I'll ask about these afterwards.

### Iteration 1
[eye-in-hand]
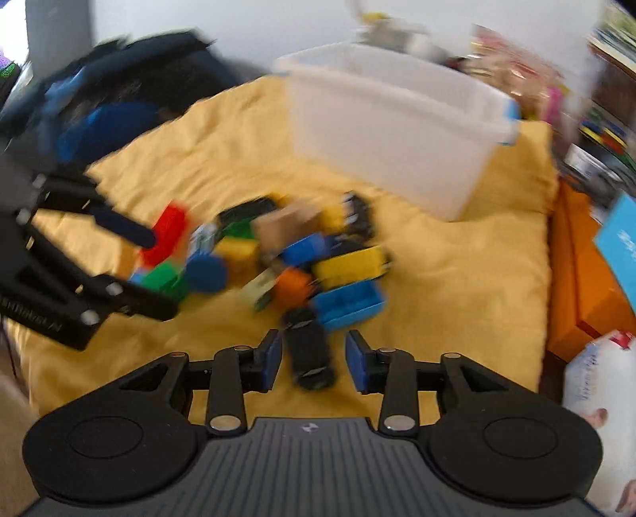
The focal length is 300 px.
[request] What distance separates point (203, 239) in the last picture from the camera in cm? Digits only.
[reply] 24.9

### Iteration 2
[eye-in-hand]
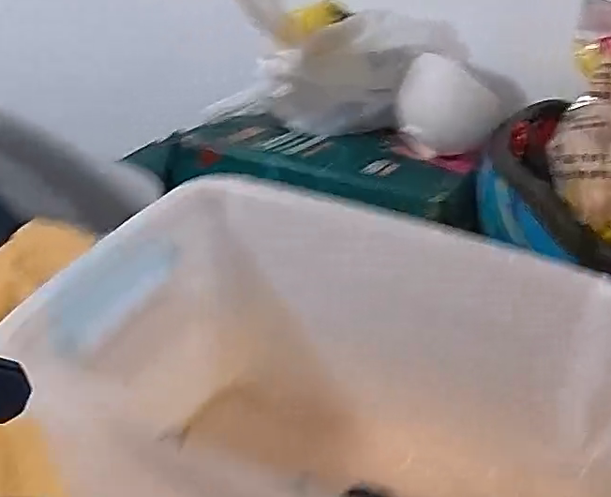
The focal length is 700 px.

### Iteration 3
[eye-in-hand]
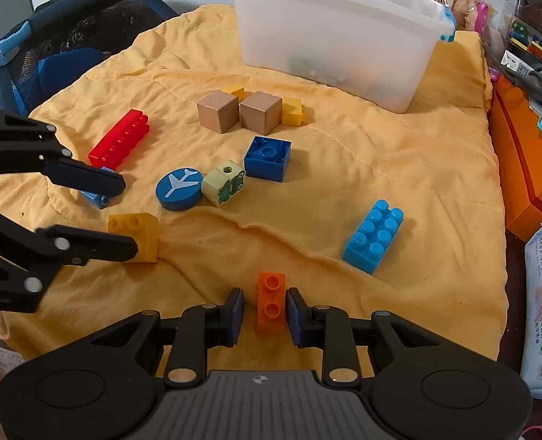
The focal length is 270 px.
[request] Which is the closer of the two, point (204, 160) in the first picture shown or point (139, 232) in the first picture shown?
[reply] point (139, 232) in the first picture shown
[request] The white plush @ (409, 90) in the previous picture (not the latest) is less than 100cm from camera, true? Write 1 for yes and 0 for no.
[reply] 1
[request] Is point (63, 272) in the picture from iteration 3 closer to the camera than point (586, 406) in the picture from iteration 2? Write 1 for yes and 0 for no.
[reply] 1
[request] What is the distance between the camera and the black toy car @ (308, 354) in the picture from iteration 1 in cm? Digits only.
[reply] 19.3
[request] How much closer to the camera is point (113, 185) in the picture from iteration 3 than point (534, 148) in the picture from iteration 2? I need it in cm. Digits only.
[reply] 36.6
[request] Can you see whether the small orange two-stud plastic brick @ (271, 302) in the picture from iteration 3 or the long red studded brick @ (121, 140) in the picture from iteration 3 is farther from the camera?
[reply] long red studded brick
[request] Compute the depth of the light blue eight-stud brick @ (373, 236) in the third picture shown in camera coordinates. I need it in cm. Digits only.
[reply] 16.8
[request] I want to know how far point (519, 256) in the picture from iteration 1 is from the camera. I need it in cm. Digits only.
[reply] 27.7
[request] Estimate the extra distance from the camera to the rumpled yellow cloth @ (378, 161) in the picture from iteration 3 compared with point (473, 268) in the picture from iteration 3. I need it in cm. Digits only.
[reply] 6.1
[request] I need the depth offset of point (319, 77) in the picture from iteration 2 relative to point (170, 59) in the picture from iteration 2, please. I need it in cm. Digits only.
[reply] -23.3
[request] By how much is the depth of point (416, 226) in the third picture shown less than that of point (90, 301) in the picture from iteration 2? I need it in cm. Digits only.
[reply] 11.3
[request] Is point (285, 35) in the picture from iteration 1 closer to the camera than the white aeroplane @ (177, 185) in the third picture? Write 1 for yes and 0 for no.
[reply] 0
